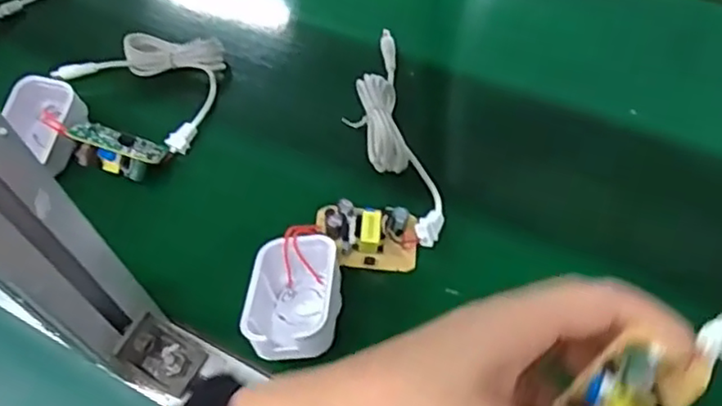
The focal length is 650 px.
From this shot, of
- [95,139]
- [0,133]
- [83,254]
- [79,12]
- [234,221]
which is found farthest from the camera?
[79,12]

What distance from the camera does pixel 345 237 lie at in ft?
1.26

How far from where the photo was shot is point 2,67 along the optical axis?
1.867 feet

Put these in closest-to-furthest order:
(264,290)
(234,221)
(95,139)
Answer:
1. (264,290)
2. (95,139)
3. (234,221)

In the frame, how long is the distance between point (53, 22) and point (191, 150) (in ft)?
0.83

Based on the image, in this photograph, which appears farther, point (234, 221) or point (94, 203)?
point (234, 221)

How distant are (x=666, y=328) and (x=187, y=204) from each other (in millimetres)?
328

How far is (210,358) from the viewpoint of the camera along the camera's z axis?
366 millimetres

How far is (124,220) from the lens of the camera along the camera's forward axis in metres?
0.45

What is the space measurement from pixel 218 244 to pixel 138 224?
0.06 m

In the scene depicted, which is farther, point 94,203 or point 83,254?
point 94,203

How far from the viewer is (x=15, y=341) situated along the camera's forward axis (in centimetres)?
50.5

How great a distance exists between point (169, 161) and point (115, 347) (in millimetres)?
158

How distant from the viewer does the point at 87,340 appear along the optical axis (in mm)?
324

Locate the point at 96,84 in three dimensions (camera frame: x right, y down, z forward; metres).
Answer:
(-0.210, -0.094, 0.520)

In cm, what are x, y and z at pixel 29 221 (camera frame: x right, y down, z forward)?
(-13.3, 0.7, 26.2)

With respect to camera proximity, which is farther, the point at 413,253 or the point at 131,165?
the point at 131,165

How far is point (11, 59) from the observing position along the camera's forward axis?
57.4 cm

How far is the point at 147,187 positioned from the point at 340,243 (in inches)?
6.10

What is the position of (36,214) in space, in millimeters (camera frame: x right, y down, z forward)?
(-130, 5, 262)

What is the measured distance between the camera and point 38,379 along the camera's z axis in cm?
51.8

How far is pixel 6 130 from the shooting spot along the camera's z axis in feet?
0.78

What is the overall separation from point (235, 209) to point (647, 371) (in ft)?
1.05
